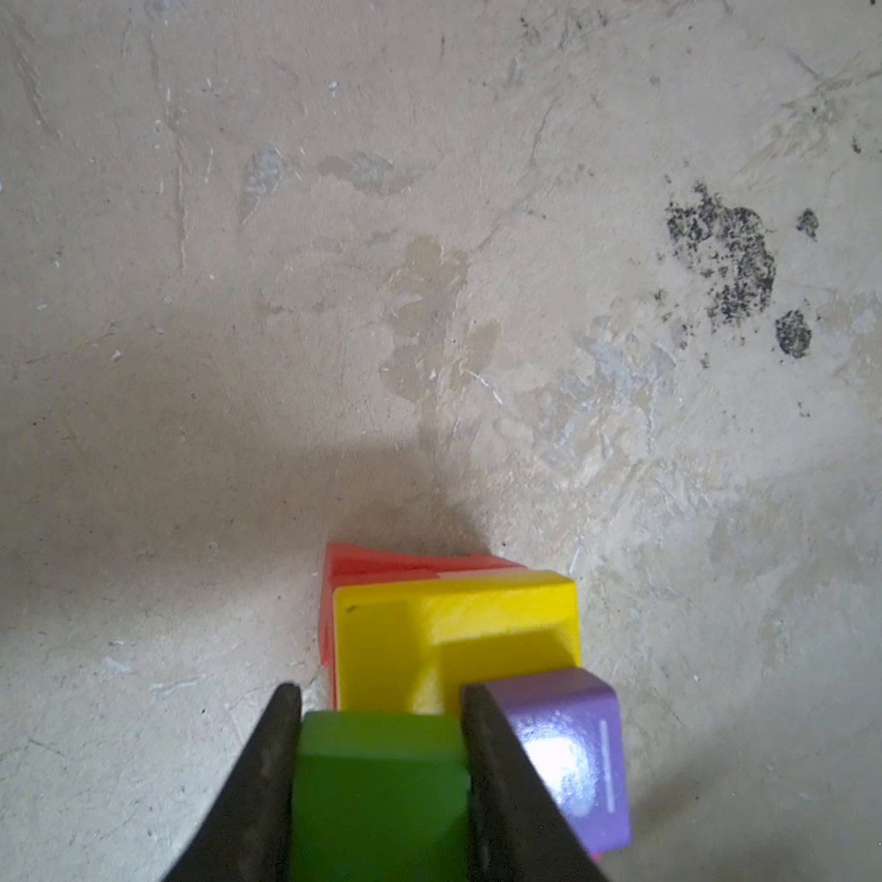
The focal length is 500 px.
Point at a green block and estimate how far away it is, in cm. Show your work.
Pixel: (381, 788)
Endpoints: (292, 797), (468, 797)
Apparent size = 468 − 292 = 176 px
True size ≈ 2.5 cm
Depth = focal length × true size ÷ apparent size = 500 × 2.5 ÷ 176 = 7.1 cm
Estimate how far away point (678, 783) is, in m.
0.183
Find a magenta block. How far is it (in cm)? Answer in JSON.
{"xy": [562, 705], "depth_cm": 10.1}
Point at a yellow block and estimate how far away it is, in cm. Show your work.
Pixel: (425, 638)
Endpoints: (335, 656), (579, 634)
Apparent size = √((579 − 335)² + (656 − 634)²) = 245 px
True size ≈ 5.8 cm
Depth = focal length × true size ÷ apparent size = 500 × 5.8 ÷ 245 = 11.8 cm
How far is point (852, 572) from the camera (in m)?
0.205
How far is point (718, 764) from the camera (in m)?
0.186
